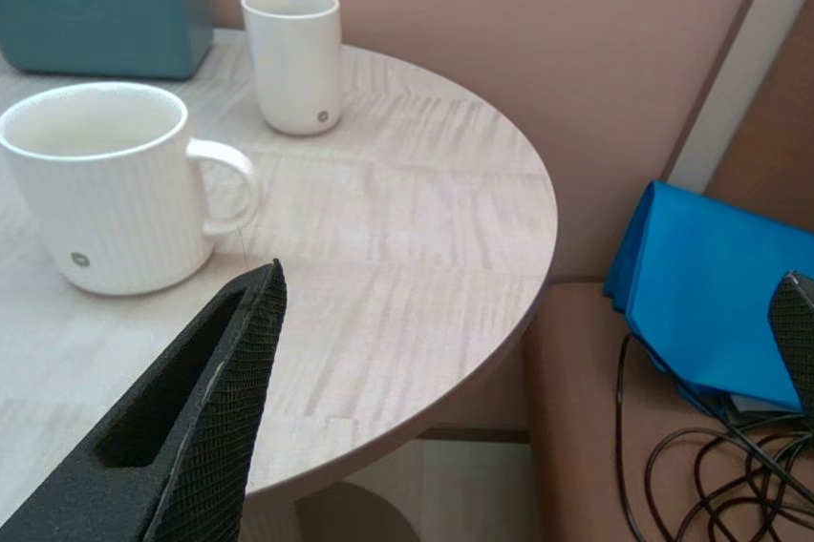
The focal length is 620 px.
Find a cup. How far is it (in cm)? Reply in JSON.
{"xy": [94, 203], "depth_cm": 31.0}
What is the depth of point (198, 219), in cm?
36.3
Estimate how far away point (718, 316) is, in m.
0.69
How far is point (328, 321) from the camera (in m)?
0.36
